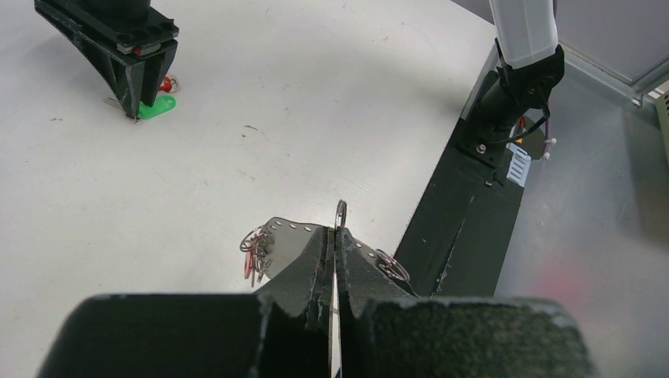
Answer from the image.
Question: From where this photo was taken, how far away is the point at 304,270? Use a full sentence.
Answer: The z-distance from the camera to the point at 304,270 is 9.3 cm.

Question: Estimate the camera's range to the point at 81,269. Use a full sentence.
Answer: In camera coordinates, the point at 81,269 has a depth of 31.8 cm.

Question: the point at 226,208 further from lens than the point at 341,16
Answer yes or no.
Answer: no

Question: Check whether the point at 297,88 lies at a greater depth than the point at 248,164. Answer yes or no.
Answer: yes

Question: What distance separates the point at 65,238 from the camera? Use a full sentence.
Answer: The point at 65,238 lies at roughly 32.8 cm from the camera.

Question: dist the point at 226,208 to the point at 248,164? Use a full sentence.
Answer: Between the point at 226,208 and the point at 248,164, the distance is 6.1 cm.

